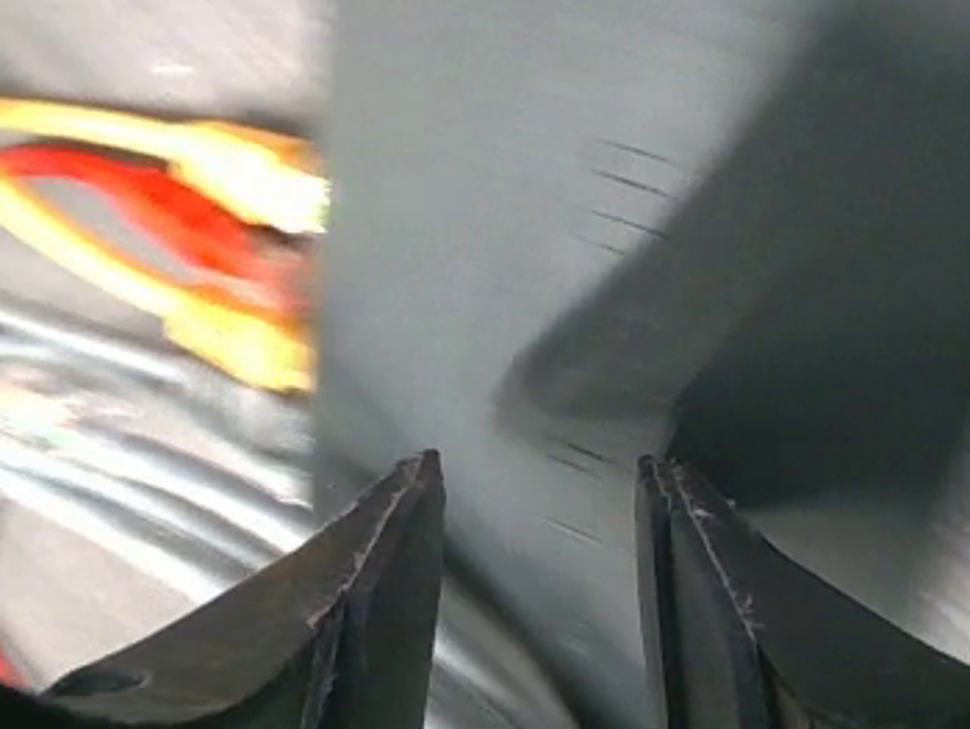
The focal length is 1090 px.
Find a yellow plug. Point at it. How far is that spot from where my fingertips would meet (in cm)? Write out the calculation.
Where the fingertips would meet: pixel (540, 485), depth ≈ 14.9 cm
Yellow plug: pixel (264, 176), depth ≈ 17.8 cm
Forward = object depth − fingertip depth = 17.8 − 14.9 = 2.9 cm
Right of the fingertips ≈ -4.6 cm
Down from the fingertips ≈ -4.7 cm
Distance = √(forward² + right² + down²) = √(2.9² + (-4.6)² + (-4.7)²) = 7.2 cm
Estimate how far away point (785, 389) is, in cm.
13.9
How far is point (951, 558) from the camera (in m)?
0.166
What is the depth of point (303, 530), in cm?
18.7
